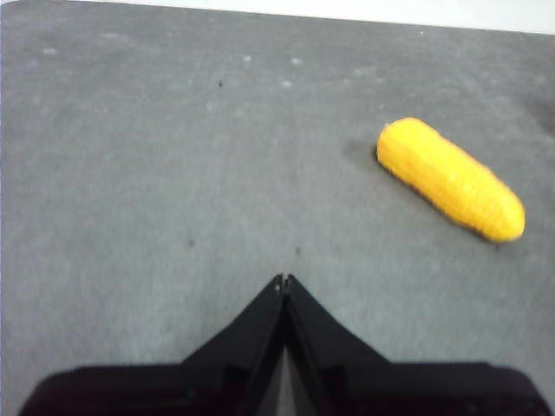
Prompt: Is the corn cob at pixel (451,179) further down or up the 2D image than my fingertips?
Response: The corn cob at pixel (451,179) is further up in the 2D image.

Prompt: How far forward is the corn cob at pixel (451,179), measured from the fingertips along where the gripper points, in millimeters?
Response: Approximately 167 millimeters.

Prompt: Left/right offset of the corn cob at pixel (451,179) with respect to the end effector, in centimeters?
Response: I'd say 12.4 centimeters to the right.

